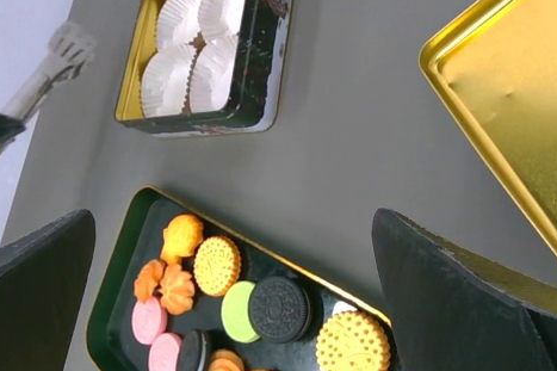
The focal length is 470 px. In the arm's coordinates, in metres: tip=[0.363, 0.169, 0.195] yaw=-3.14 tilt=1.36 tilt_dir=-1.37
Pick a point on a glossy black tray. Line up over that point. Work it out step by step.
Glossy black tray: at (116, 353)
Where the gripper would land: (442, 281)
Error right in the picture ≈ -0.330 m
Error up in the picture ≈ -0.037 m
Picture right, in the arm's axes = (cos(yaw), sin(yaw)) = (cos(-3.14), sin(-3.14)) = (-1.000, -0.002)
Picture up, in the arm's axes = (-sin(yaw), cos(yaw)) = (0.002, -1.000)
Move = error right · picture right + error up · picture up = -0.330 · (-1.000, -0.002) + (-0.037) · (0.002, -1.000) = (0.330, 0.038) m
Target = tip + move = (0.363, 0.169) + (0.330, 0.038) = (0.693, 0.207) m
Length of the move = √(0.330² + 0.038²) = 0.332 m
Already lined up (within 0.02 m)? 0.332 ≥ 0.02, so no
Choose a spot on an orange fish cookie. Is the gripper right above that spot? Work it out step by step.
Orange fish cookie: at (177, 285)
Where the gripper would land: (442, 281)
Error right in the picture ≈ -0.220 m
Error up in the picture ≈ 0.016 m
Picture right, in the arm's axes = (cos(yaw), sin(yaw)) = (cos(-3.14), sin(-3.14)) = (-1.000, -0.002)
Picture up, in the arm's axes = (-sin(yaw), cos(yaw)) = (0.002, -1.000)
Move = error right · picture right + error up · picture up = -0.220 · (-1.000, -0.002) + 0.016 · (0.002, -1.000) = (0.220, -0.016) m
Target = tip + move = (0.363, 0.169) + (0.220, -0.016) = (0.583, 0.153) m
Length of the move = √(0.220² + (-0.016)²) = 0.221 m
Lined up (within 0.02 m)? 0.221 ≥ 0.02, so no
